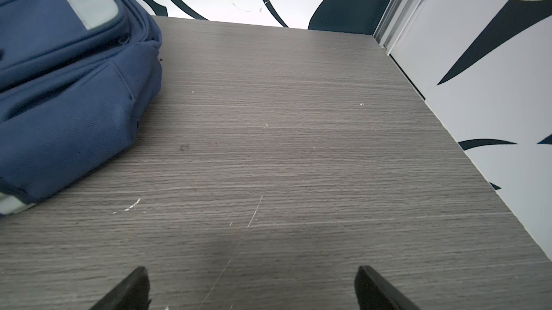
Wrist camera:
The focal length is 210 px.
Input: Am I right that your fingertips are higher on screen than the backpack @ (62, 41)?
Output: no
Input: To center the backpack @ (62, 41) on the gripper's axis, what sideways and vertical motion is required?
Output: left 0.142 metres and up 0.088 metres
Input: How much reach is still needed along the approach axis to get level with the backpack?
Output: approx. 0.105 metres
